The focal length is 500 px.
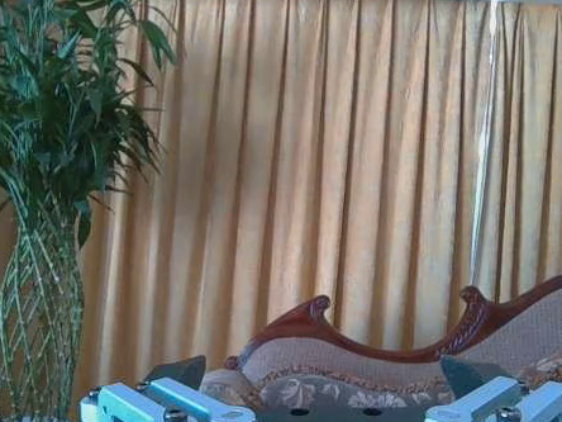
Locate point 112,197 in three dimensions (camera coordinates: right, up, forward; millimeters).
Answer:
(-827, 64, 2486)

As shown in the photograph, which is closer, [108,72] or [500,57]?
[108,72]

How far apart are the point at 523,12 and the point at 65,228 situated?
232.6cm

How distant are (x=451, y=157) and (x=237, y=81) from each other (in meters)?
1.112

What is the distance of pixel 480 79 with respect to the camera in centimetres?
243.0

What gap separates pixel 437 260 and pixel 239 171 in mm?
1049

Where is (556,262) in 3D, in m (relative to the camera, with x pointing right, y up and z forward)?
(1.338, -0.251, 2.348)

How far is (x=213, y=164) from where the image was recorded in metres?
2.507

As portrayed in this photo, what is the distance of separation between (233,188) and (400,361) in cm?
118.7

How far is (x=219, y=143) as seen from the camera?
8.251ft

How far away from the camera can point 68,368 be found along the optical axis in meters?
1.821

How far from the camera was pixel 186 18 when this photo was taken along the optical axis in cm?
259.5

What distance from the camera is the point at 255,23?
2562 mm

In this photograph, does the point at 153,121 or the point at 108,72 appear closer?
the point at 108,72

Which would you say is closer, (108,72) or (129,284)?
(108,72)

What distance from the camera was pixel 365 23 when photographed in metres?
2.518

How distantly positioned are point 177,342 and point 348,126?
1.358 metres

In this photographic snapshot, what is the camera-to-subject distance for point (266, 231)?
2466 mm

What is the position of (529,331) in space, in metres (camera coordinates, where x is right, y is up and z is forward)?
(0.904, -0.436, 1.743)

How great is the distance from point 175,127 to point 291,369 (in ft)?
4.687

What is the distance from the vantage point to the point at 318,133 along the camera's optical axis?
2.483m
